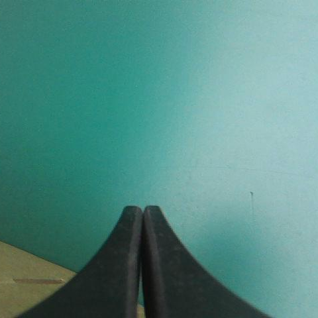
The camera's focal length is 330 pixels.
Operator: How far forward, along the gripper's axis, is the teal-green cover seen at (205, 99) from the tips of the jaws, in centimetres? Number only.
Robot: 19
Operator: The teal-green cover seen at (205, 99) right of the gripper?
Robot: yep
